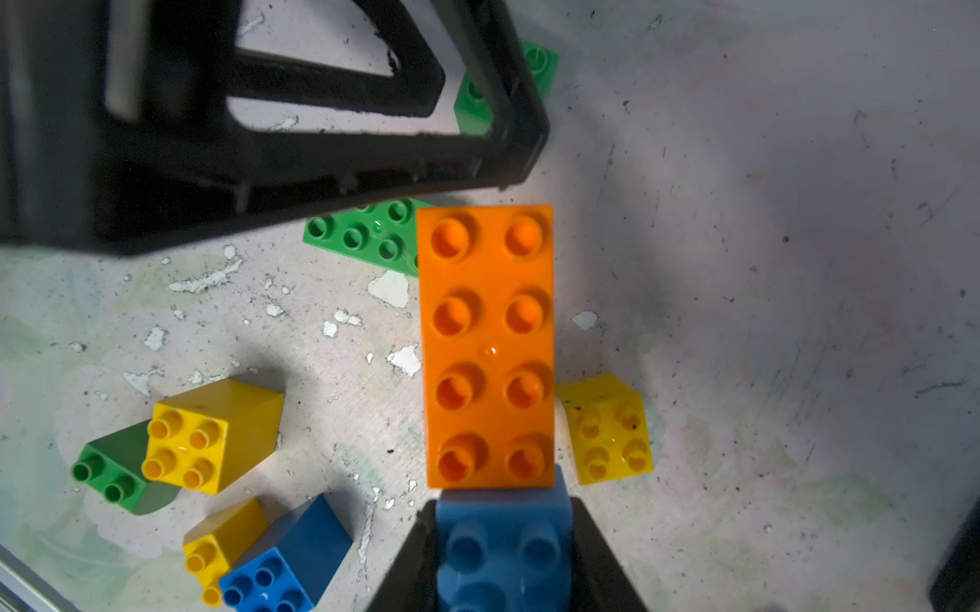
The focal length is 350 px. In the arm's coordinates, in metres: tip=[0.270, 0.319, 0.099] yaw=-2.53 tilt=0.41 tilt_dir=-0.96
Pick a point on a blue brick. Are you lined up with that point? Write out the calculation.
Blue brick: at (505, 530)
Spot straight below the gripper: (497, 514)
Gap right in the image ≈ 0.002 m
Gap up in the image ≈ 0.007 m, ignoring height (the point only appears below the landing spot because of the viewpoint)
Image right, in the arm's axes = (cos(yaw), sin(yaw)) = (cos(-2.53), sin(-2.53)) = (-0.819, -0.574)
Image up, in the arm's axes = (-sin(yaw), cos(yaw)) = (0.574, -0.819)
Move = gap right × image right + gap up × image up = 0.002 × (-0.819, -0.574) + 0.007 × (0.574, -0.819) = (0.002, -0.007) m
Goal = tip + move = (0.270, 0.319) + (0.002, -0.007) = (0.272, 0.312) m
Length of the move = √(0.002² + (-0.007)²) = 0.007 m
Lined up (within 0.02 m)? 0.007 < 0.02, so yes
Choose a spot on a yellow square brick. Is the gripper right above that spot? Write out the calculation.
Yellow square brick: at (600, 402)
Spot straight below the gripper: (497, 514)
Gap right in the image ≈ 0.043 m
Gap up in the image ≈ 0.015 m
Image right, in the arm's axes = (cos(yaw), sin(yaw)) = (cos(-2.53), sin(-2.53)) = (-0.819, -0.574)
Image up, in the arm's axes = (-sin(yaw), cos(yaw)) = (0.574, -0.819)
Move = gap right × image right + gap up × image up = 0.043 × (-0.819, -0.574) + 0.015 × (0.574, -0.819) = (-0.027, -0.037) m
Goal = tip + move = (0.270, 0.319) + (-0.027, -0.037) = (0.243, 0.282) m
Length of the move = √((-0.027)² + (-0.037)²) = 0.046 m
Lined up (within 0.02 m)? 0.046 ≥ 0.02, so no
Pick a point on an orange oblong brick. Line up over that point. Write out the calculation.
Orange oblong brick: at (485, 249)
Spot straight below the gripper: (497, 514)
Gap right in the image ≈ -0.003 m
Gap up in the image ≈ 0.066 m
Image right, in the arm's axes = (cos(yaw), sin(yaw)) = (cos(-2.53), sin(-2.53)) = (-0.819, -0.574)
Image up, in the arm's axes = (-sin(yaw), cos(yaw)) = (0.574, -0.819)
Move = gap right × image right + gap up × image up = -0.003 × (-0.819, -0.574) + 0.066 × (0.574, -0.819) = (0.040, -0.052) m
Goal = tip + move = (0.270, 0.319) + (0.040, -0.052) = (0.310, 0.267) m
Length of the move = √(0.040² + (-0.052)²) = 0.066 m
Already lined up (within 0.02 m)? 0.066 ≥ 0.02, so no
